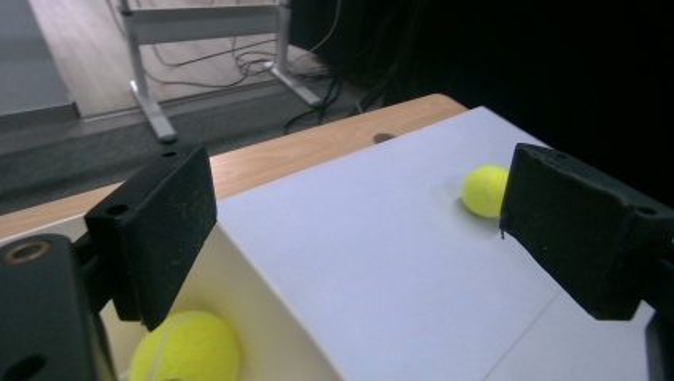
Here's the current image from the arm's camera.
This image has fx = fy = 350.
Give the depth of the point at (85, 57) relative to the camera. -> 1.87 meters
Straight-line distance, the point at (85, 57) to the point at (100, 24)? -> 0.51 meters
Pick the nearer of the point at (431, 67) and the point at (420, 226). -> the point at (420, 226)
Tell me: the point at (100, 24) or the point at (460, 265), which is nearer the camera? -> the point at (460, 265)
Distance between the point at (207, 142) and the point at (420, 226) please -> 1.33 meters
What depth would a depth sensor at the camera report for the point at (484, 273)? -> 0.38 meters
